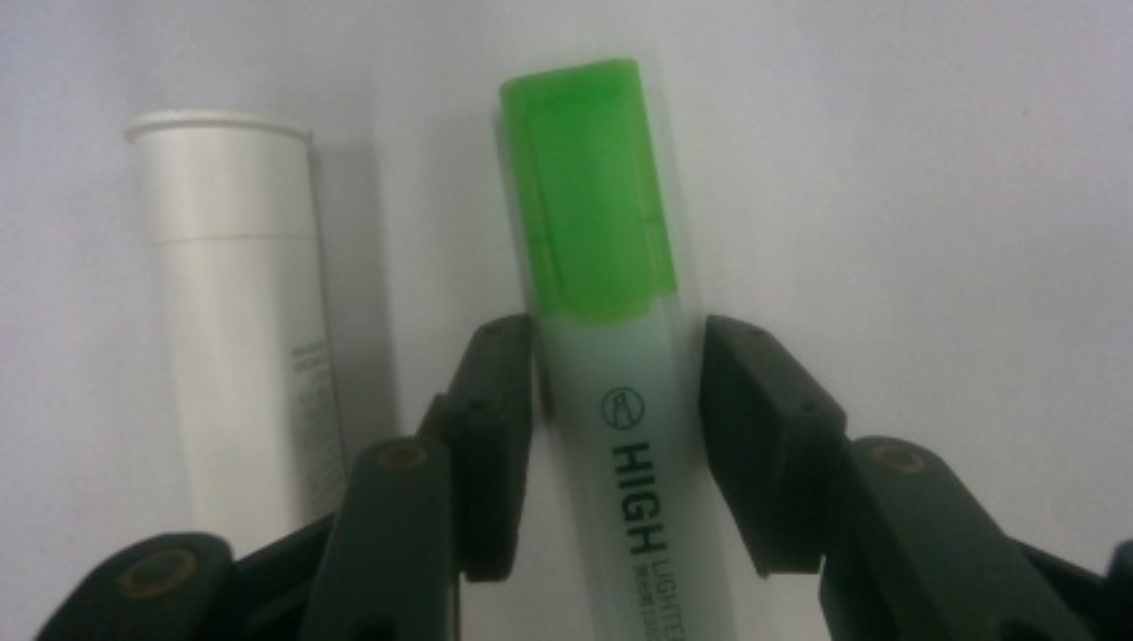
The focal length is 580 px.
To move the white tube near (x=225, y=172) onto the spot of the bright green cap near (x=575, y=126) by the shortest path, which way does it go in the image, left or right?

Right.

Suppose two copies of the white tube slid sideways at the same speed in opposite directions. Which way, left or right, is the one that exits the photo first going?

Left.

